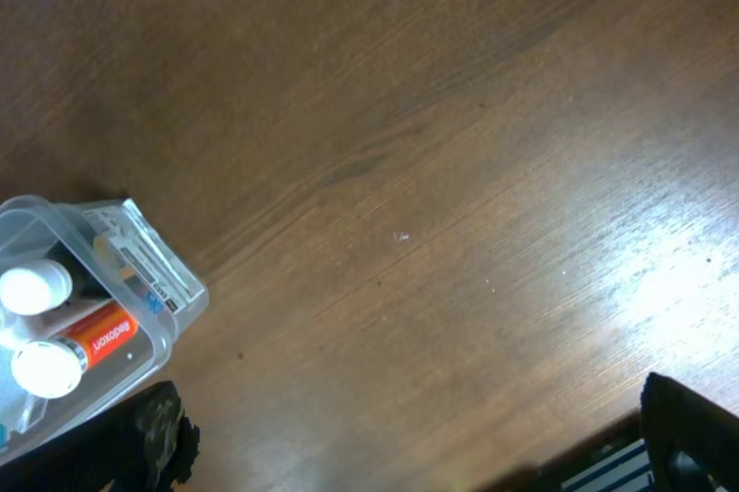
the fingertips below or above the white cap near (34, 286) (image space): below
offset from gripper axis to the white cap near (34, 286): left: 207 millimetres / down: 56 millimetres
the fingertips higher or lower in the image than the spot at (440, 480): higher
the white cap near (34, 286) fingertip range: 260 millimetres
